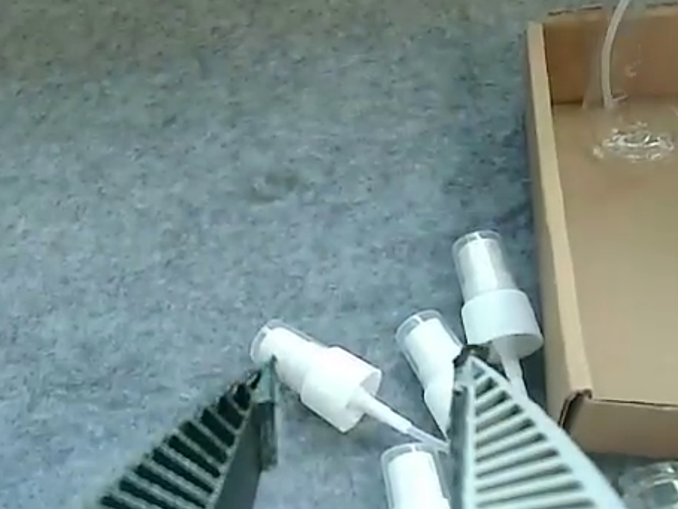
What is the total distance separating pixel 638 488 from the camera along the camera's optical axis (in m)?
0.191

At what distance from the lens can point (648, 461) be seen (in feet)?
0.663

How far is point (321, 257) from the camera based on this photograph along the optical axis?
262 mm

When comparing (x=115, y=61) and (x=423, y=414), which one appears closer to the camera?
(x=423, y=414)

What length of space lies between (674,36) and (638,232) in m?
0.065

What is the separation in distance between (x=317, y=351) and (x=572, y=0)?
217 mm

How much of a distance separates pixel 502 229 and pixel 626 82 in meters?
0.065

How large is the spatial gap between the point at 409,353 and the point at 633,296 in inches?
3.04

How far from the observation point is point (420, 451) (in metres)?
0.200

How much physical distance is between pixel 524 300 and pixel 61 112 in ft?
0.809

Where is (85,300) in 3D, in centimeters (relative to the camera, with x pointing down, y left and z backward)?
(1.9, 10.2, -26.7)

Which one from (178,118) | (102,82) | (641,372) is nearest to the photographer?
(641,372)

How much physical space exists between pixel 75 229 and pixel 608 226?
21.6cm

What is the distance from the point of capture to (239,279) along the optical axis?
26.2 centimetres

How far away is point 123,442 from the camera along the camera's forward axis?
0.229 m

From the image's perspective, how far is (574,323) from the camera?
0.183m

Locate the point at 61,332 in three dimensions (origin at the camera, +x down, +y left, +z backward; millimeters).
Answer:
(31, 109, -259)

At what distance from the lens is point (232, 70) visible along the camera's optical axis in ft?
1.098

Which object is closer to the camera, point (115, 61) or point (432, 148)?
point (432, 148)

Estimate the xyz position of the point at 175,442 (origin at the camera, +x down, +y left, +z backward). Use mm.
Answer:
(30, 26, -104)

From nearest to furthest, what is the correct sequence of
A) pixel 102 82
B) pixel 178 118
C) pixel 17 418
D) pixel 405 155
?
pixel 17 418
pixel 405 155
pixel 178 118
pixel 102 82

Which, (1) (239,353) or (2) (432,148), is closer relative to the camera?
(1) (239,353)

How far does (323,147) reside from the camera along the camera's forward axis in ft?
0.972
